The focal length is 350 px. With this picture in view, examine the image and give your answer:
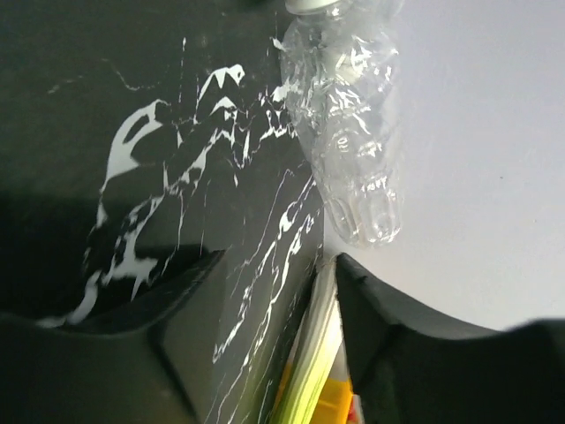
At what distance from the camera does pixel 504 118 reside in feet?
0.76

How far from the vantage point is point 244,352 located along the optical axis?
21.2 cm

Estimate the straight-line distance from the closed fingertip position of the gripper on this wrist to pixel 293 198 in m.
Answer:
0.10

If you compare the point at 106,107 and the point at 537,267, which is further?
the point at 537,267

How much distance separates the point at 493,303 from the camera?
1.128 feet

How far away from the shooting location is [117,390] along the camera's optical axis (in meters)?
0.06

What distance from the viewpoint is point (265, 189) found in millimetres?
191

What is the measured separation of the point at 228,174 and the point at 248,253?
0.178 feet

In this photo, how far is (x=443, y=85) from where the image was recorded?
23.4 centimetres

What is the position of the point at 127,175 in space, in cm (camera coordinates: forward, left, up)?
(9.4, 4.3, 1.1)

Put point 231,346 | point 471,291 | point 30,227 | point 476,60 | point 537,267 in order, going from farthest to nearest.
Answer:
point 471,291 > point 537,267 > point 476,60 > point 231,346 > point 30,227

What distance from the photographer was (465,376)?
4.9 cm

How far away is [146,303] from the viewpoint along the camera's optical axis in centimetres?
8.8

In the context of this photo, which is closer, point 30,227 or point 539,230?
point 30,227

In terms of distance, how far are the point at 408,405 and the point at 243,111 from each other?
12.3 cm

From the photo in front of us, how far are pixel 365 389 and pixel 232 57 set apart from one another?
123mm

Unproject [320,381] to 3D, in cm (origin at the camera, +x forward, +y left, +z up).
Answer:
(32.6, -3.5, -15.8)

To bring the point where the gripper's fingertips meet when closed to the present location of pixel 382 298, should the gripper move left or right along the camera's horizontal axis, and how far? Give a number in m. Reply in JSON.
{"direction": "right", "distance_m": 0.028}

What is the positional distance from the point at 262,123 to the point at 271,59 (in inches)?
1.18

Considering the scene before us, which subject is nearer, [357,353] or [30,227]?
[30,227]

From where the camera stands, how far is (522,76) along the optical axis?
0.696 ft

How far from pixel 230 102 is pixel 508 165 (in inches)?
8.58

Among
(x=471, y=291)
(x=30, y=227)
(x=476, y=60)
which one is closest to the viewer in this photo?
(x=30, y=227)

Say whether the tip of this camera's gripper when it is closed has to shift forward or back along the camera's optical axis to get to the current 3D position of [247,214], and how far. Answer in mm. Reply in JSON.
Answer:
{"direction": "forward", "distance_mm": 26}

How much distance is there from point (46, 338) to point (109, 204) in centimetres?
5.4

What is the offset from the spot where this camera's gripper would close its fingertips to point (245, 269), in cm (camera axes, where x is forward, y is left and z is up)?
(3.9, 1.9, -1.1)

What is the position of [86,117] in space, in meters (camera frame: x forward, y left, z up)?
(0.079, 0.046, 0.023)
